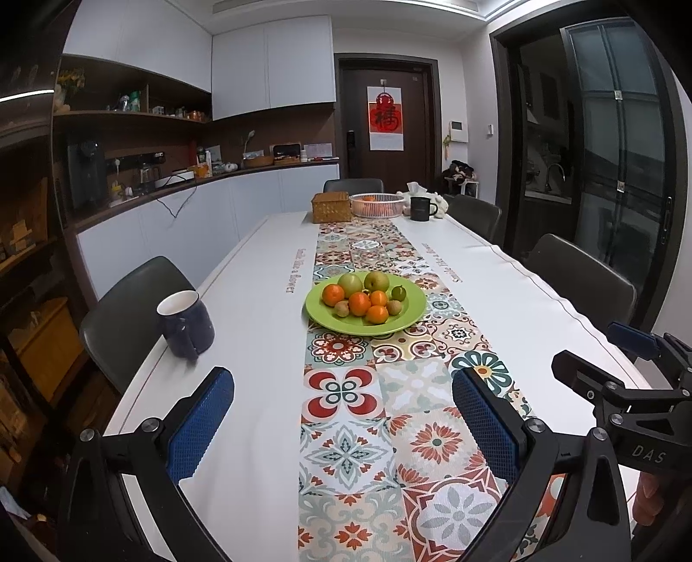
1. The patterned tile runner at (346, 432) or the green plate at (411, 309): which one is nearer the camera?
The patterned tile runner.
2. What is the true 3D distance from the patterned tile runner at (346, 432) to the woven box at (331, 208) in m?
Approximately 0.909 metres.
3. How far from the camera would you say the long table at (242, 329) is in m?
Approximately 0.444 metres.
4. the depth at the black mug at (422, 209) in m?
Approximately 1.013 metres.
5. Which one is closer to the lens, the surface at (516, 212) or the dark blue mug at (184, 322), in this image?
The dark blue mug at (184, 322).
